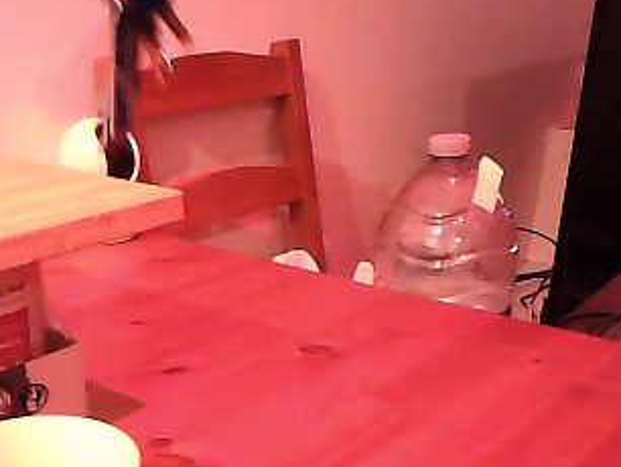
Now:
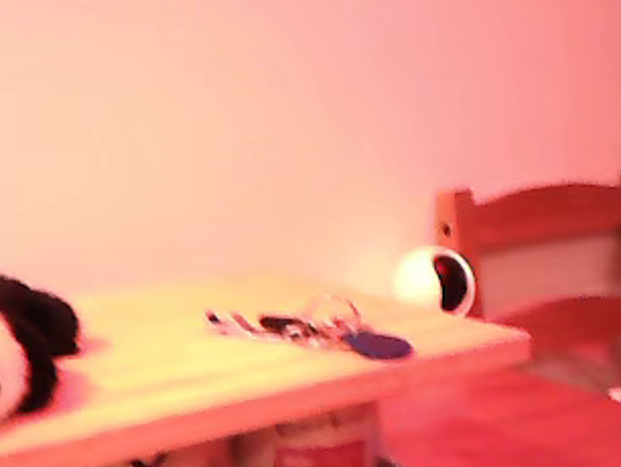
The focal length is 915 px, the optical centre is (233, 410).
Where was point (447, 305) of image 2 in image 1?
[112, 172]
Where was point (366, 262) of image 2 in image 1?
[25, 133]
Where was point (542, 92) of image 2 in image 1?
out of view
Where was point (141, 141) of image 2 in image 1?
out of view
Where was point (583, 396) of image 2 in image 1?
[246, 261]
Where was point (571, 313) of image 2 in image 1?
[235, 184]
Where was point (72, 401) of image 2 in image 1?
out of view
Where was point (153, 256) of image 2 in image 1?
out of view
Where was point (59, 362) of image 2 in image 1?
out of view
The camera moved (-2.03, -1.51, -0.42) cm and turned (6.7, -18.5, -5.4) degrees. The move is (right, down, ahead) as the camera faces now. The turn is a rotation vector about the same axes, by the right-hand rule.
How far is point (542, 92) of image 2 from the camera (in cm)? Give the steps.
Same point in image 1: out of view, so can't triangulate
Depth by eye ≈ 108.0 cm
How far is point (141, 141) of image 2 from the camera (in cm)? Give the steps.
Same point in image 1: out of view, so can't triangulate
Depth by eye ≈ 81.2 cm
